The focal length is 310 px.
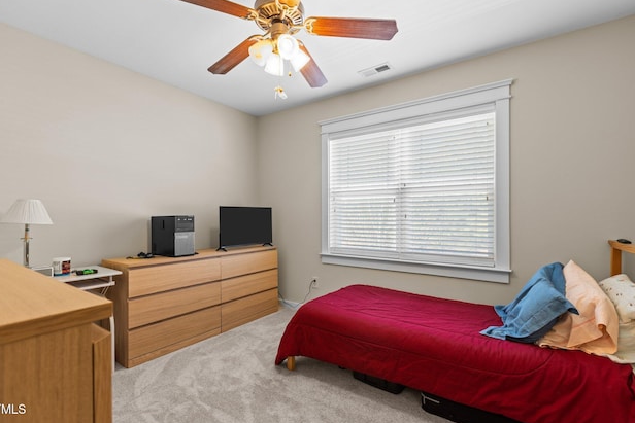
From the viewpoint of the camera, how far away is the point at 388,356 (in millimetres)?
1995

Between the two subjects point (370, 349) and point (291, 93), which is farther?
point (291, 93)

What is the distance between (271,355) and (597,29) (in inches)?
142

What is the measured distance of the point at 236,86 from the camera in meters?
3.33

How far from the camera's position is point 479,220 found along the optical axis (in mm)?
2729

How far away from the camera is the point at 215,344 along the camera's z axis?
2.90m

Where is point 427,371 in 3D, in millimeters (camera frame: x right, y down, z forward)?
(666, 967, 1854)

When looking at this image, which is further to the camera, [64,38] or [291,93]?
[291,93]

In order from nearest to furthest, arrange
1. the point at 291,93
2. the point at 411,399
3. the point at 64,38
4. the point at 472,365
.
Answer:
the point at 472,365, the point at 411,399, the point at 64,38, the point at 291,93

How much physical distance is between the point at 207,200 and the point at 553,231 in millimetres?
3464

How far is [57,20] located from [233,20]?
1287 mm

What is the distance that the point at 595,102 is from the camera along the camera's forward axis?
2259 mm

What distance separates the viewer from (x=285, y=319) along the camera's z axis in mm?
3552

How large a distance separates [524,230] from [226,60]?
8.69ft

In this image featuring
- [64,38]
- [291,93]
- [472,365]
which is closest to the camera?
[472,365]

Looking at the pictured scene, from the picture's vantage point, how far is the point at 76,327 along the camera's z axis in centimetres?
47

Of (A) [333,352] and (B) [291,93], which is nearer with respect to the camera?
(A) [333,352]

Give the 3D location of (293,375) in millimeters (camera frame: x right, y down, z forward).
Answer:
(-183, 1244, 2340)

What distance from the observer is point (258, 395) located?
2081 mm

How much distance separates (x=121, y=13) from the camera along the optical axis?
2144mm

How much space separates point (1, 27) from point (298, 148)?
8.91 feet

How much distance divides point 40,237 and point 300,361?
2312mm

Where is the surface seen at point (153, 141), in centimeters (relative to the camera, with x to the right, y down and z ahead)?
(-169, -72, 318)
